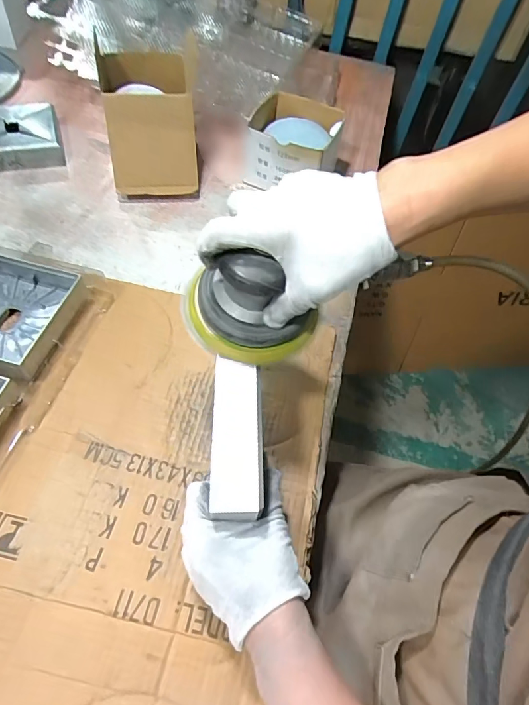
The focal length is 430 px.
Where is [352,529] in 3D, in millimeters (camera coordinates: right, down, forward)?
(95, 192, 463)

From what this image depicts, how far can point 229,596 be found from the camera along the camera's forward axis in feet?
0.936

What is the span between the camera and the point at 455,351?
1.449m

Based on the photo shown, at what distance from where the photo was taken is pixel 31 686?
1.072ft

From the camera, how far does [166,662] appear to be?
1.116 feet

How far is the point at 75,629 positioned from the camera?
1.140ft

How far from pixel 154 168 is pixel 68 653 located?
640 mm

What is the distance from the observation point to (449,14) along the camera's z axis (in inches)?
37.45

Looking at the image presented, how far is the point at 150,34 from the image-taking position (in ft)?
3.062

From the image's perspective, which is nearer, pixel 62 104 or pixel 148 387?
pixel 148 387

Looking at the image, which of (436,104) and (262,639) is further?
(436,104)

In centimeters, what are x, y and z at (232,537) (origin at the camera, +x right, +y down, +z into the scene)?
(-2.3, 13.0, 30.0)

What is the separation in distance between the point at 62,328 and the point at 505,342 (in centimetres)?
140.2

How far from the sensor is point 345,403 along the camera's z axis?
1292mm

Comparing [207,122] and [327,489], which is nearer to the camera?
[327,489]

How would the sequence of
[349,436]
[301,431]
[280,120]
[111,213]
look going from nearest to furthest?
[301,431]
[111,213]
[280,120]
[349,436]

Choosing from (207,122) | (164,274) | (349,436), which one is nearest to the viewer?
(164,274)

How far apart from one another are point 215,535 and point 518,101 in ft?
4.257

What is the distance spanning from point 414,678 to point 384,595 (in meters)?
0.063

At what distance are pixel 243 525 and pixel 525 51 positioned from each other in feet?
4.172

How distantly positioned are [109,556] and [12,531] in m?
0.092

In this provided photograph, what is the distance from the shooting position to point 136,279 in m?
0.585

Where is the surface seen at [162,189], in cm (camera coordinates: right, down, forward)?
(-16.9, -27.0, 70.6)
